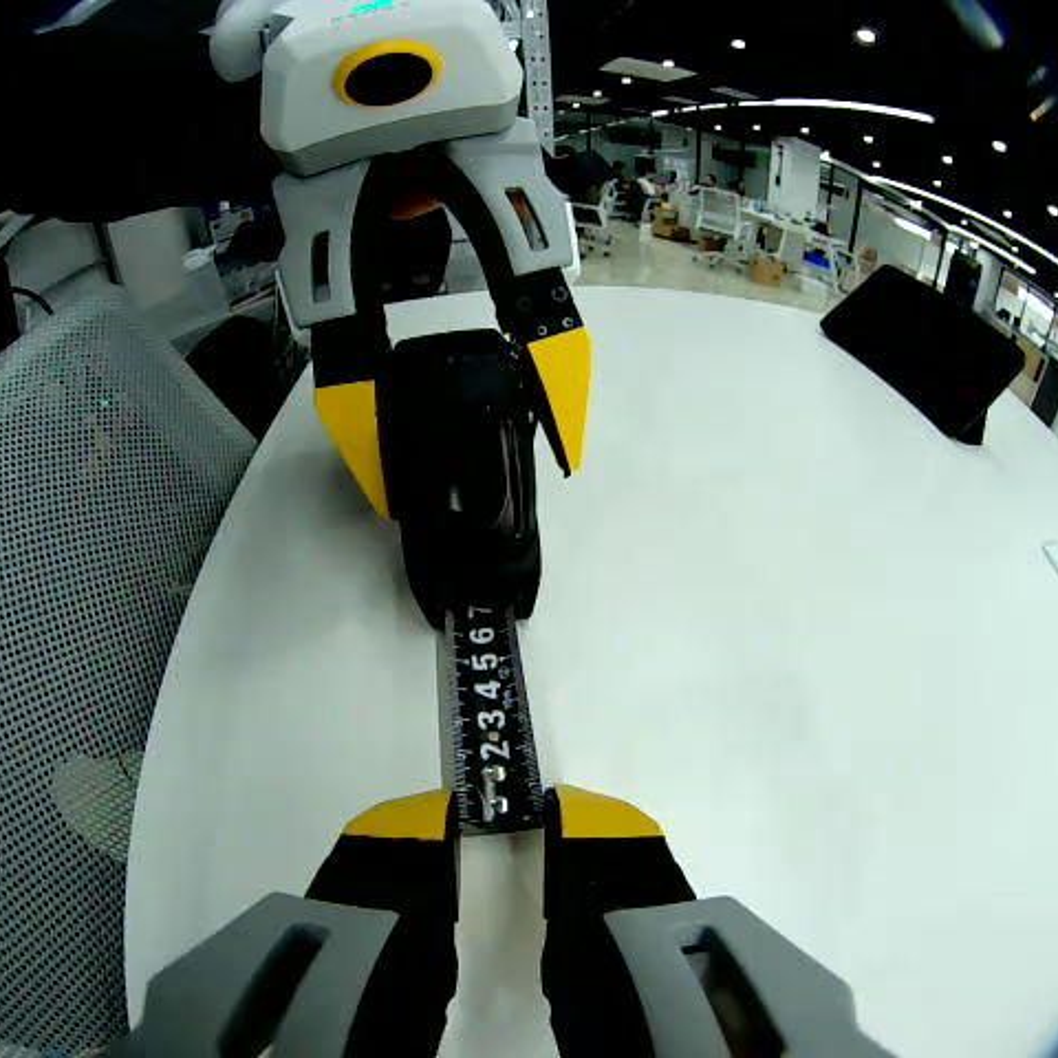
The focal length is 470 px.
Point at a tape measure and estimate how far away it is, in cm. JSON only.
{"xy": [494, 776], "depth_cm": 11.8}
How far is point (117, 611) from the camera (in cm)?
17.1
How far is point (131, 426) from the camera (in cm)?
19.7
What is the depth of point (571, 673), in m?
0.155
